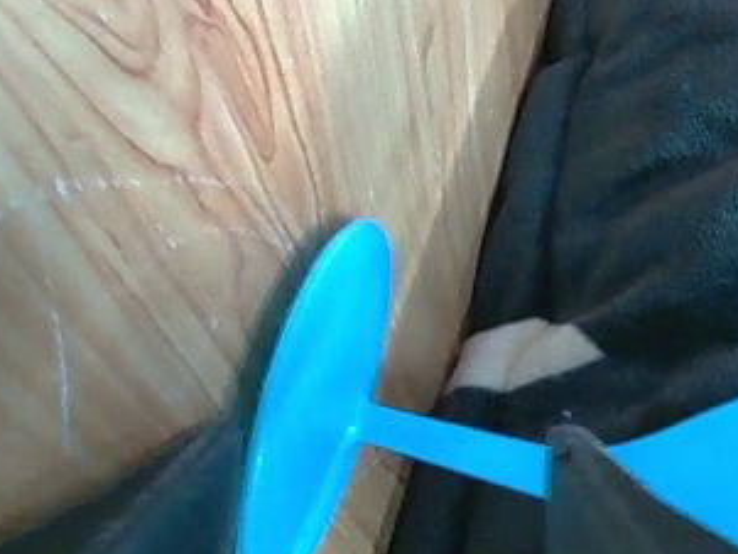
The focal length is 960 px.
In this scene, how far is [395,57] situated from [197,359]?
3.39 inches

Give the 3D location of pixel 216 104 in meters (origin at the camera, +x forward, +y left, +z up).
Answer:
(0.133, 0.021, 0.023)

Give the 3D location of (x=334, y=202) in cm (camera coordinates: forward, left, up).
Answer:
(18.1, 0.6, 1.4)

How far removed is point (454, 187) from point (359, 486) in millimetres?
86

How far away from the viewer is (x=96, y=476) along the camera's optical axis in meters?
0.123

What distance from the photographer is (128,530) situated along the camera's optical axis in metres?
0.100

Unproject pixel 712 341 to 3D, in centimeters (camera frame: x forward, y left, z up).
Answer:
(24.5, -9.0, -1.7)

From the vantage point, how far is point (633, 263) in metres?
0.268

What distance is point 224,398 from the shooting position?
0.504 ft

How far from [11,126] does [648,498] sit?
79mm

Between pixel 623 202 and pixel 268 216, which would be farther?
pixel 623 202

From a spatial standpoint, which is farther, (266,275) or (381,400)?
(381,400)

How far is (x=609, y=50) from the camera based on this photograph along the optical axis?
0.309 meters

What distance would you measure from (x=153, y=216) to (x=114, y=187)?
1.0 centimetres

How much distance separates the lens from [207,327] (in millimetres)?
143

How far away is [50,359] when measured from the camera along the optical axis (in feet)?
0.356

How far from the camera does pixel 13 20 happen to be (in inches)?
3.68

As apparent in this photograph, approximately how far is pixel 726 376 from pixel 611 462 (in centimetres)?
12.6

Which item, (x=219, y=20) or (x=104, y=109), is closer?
(x=104, y=109)

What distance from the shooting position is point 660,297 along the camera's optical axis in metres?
0.256

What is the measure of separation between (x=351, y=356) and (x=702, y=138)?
0.137m

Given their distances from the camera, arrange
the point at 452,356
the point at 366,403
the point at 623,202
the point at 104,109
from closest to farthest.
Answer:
the point at 104,109 → the point at 366,403 → the point at 623,202 → the point at 452,356

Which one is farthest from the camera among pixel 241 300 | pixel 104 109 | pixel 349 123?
pixel 349 123
